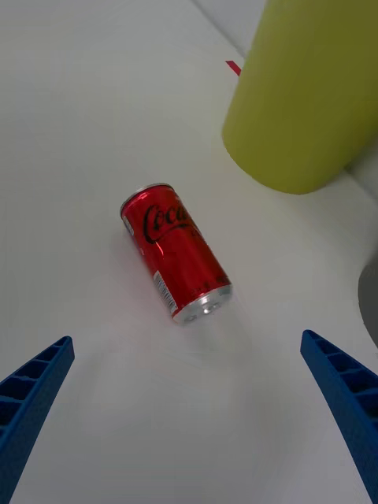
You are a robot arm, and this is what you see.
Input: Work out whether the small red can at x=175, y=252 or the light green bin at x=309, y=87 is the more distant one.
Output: the light green bin
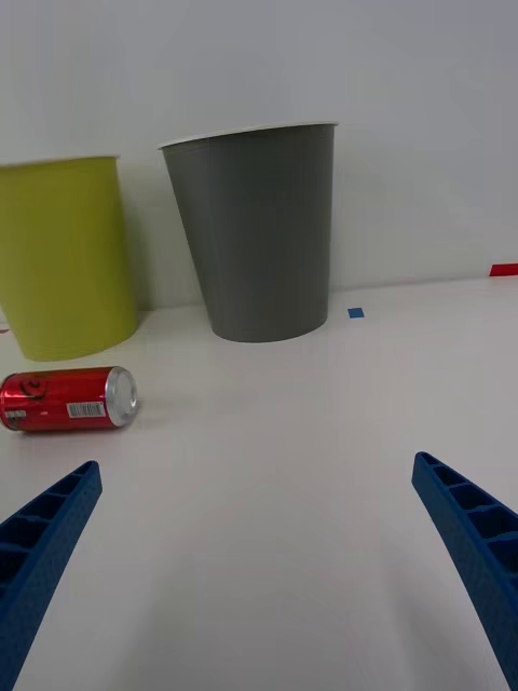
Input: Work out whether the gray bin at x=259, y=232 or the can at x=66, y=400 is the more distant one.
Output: the gray bin
